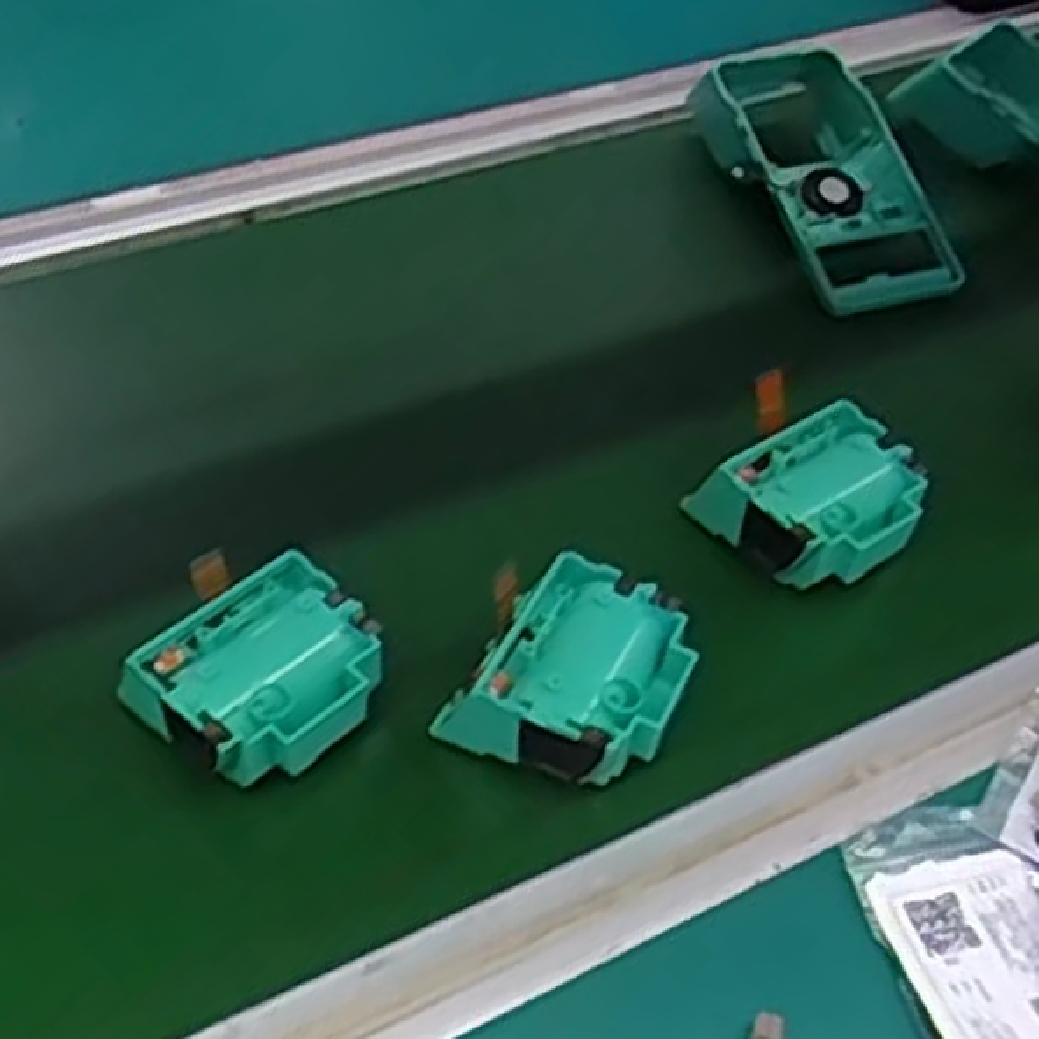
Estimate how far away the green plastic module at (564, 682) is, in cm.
49.4
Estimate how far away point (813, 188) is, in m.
0.717
